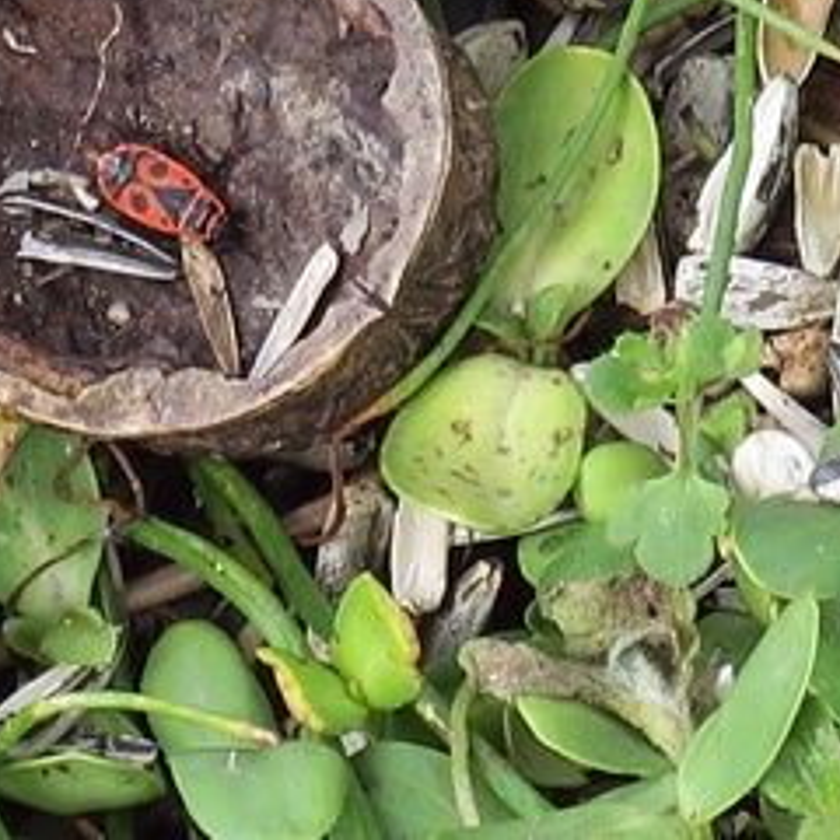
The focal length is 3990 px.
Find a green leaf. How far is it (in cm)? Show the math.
Position in the image: (589, 194)
Endpoints: (554, 334), (586, 50)
Size in the image = √((586 - 554)² + (334 - 50)²) = 286 px
Physical size ≈ 2.0 cm
Distance from the camera = focal length × physical size / size in the image = 3990 × 2.0 / 286 = 27.9 cm
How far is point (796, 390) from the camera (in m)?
0.278
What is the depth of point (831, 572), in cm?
25.3
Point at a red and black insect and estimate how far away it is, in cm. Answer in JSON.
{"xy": [159, 190], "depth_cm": 28.0}
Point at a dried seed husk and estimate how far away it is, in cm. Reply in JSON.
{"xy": [106, 78], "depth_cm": 28.7}
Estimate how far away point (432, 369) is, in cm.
27.5
